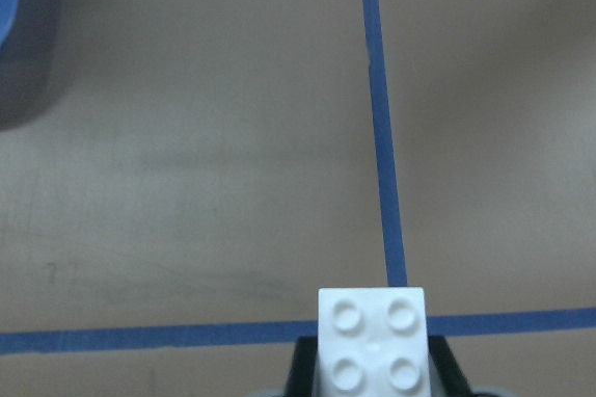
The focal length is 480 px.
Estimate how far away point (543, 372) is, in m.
0.237
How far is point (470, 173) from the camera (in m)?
0.270
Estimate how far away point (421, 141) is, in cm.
27.5
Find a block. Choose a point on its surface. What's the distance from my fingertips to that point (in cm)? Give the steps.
Where the fingertips would meet: at (369, 367), depth ≈ 16.0 cm
Block: at (372, 328), depth ≈ 14.0 cm
Ahead = object depth − fingertip depth = 14.0 − 16.0 = -2.0 cm
Right of the fingertips ≈ -0.1 cm
Down from the fingertips ≈ -1.8 cm
Total distance = √(ahead² + right² + down²) = √((-2.0)² + (-0.1)² + (-1.8)²) = 2.7 cm
